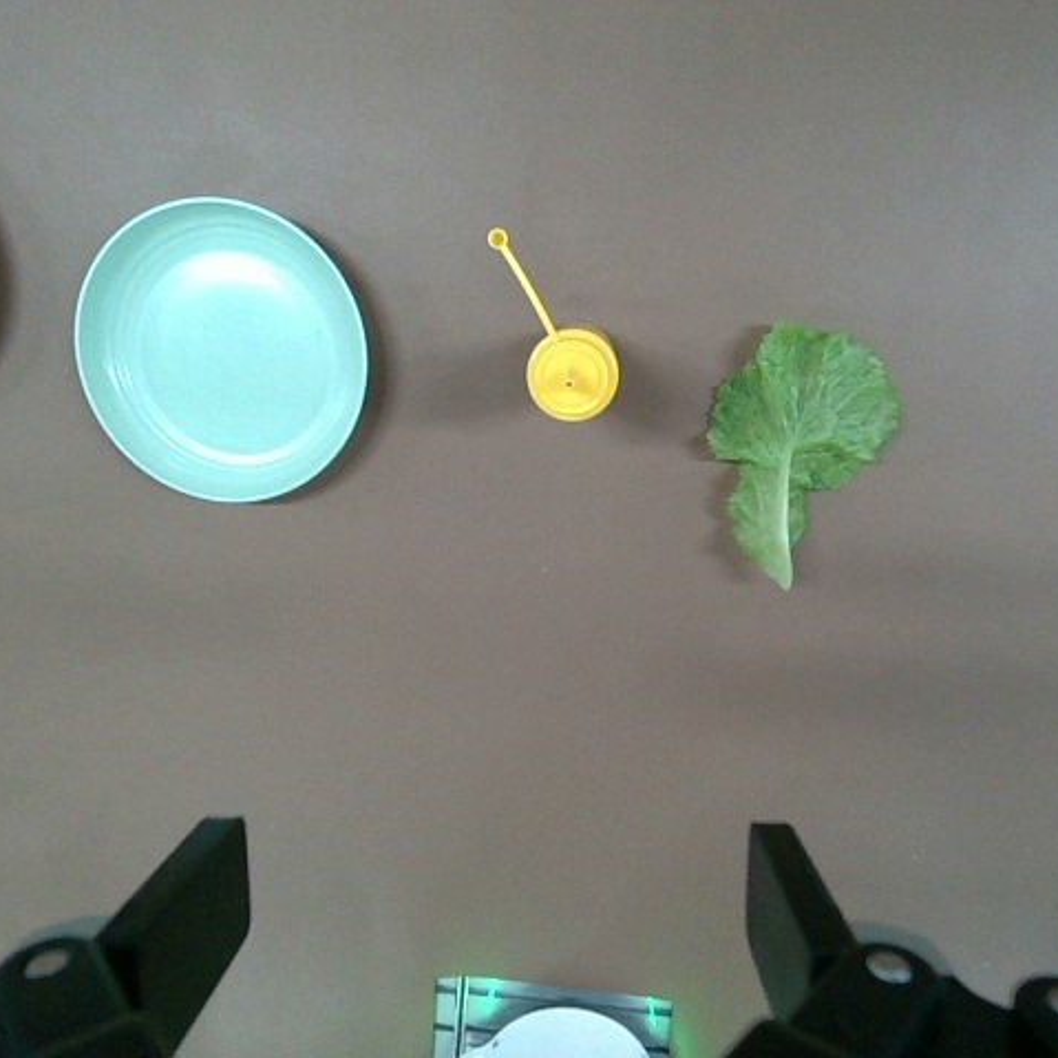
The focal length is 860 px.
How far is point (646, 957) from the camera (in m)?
0.693
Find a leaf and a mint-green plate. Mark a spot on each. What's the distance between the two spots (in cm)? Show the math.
Leaf: pixel (809, 411), depth ≈ 56.5 cm
Mint-green plate: pixel (219, 334), depth ≈ 58.6 cm
Gap across the image ≈ 40.3 cm
Depth gap = 58.6 − 56.5 = 2.1 cm
Distance = √(gap across the image² + depth gap²) = √(40.3² + 2.1²) = 40.4 cm
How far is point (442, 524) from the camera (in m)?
0.614
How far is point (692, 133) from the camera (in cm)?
54.0
